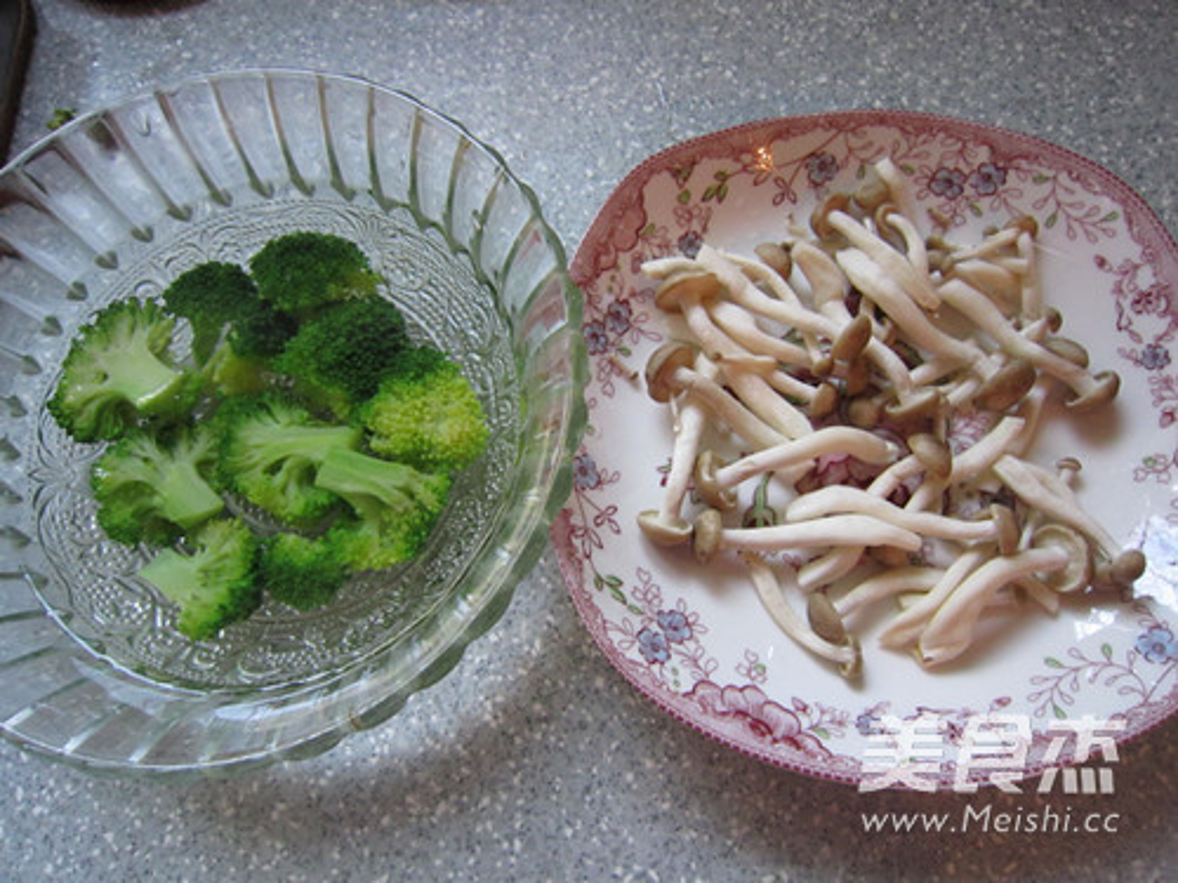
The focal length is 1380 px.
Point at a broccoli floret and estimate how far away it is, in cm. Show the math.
Location: (121, 373)
Opposite edges: (64, 429), (175, 321)
Span in the image = sqrt((175 - 64)^2 + (429 - 321)^2) = 155 px
Real span: about 5.0 cm
Depth = focal length * real span / span in the image = 1380 * 5.0 / 155 = 44.5 cm
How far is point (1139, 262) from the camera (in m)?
0.49
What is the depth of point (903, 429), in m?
0.47
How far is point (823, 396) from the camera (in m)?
0.47
